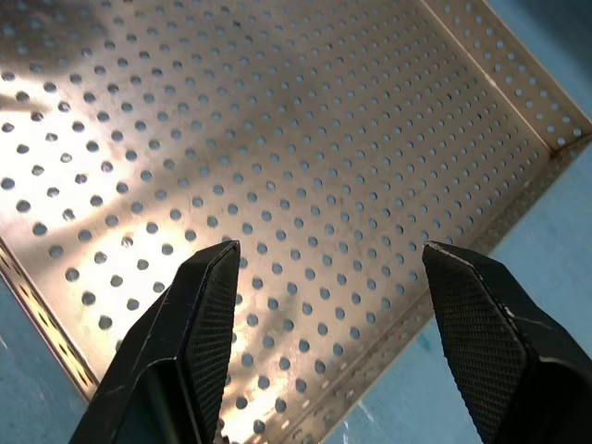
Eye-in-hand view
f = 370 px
straight-line distance point <308, 282> to point <295, 296> (m): 0.012
distance between point <159, 165> and point <24, 282> (m): 0.087
point <308, 282> depth estimate (m): 0.211
point <159, 165> observed depth (m): 0.207
farther from lens, point <24, 282> or point <141, 203>: point <141, 203>
camera range to point <295, 296> (m): 0.206
point <295, 274> distance to camera (m): 0.211
